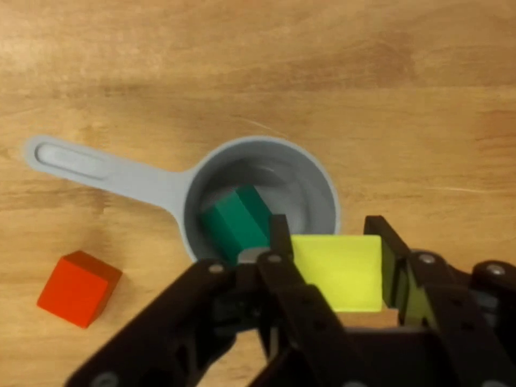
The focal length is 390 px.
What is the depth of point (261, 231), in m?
0.227
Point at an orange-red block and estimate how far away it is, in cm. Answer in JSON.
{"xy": [73, 290], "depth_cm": 23.1}
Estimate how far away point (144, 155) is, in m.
0.263
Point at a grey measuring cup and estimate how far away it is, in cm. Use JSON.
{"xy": [258, 141], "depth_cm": 20.9}
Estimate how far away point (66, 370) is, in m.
0.260
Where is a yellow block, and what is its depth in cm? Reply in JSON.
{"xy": [338, 274], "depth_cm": 14.6}
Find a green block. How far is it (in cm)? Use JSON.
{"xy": [236, 223], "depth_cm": 22.6}
